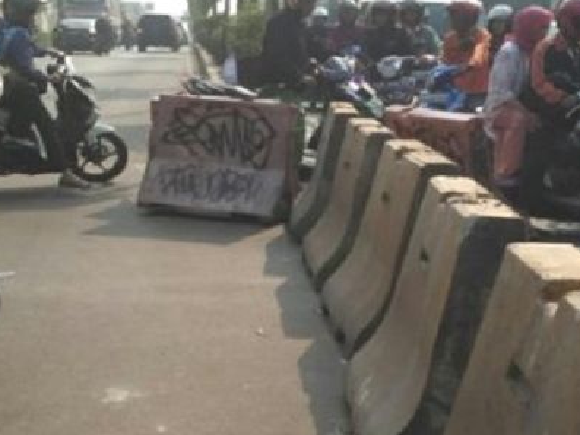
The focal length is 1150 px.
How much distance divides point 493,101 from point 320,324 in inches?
113

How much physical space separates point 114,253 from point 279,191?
59.2 inches

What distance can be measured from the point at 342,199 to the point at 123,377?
229cm

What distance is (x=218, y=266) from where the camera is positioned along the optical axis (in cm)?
693

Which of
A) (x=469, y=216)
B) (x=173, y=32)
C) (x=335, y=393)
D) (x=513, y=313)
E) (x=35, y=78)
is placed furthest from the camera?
(x=173, y=32)

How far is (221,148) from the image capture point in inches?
335

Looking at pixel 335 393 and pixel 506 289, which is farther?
pixel 335 393

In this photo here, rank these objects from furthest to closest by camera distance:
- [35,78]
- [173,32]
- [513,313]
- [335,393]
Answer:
[173,32]
[35,78]
[335,393]
[513,313]

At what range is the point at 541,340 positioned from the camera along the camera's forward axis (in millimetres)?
2491

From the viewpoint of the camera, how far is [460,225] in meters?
3.46

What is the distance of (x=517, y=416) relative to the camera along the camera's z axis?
253 centimetres

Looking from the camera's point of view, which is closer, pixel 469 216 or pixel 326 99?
pixel 469 216

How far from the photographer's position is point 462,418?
2984 mm

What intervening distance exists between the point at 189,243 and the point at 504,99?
2341 millimetres

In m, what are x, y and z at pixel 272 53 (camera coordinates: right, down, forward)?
(-0.15, -1.44, 9.98)

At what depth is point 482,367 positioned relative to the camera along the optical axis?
2.91m

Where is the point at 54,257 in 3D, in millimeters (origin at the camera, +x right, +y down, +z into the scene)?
(-1467, 251, 7128)

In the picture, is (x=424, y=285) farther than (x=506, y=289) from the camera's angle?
Yes

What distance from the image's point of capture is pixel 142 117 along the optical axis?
54.1 ft

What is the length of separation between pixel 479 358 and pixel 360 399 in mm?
1193

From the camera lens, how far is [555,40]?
7807mm

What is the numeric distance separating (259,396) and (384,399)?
2.76 ft

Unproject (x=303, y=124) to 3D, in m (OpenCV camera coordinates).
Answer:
(0.10, -0.71, 8.75)
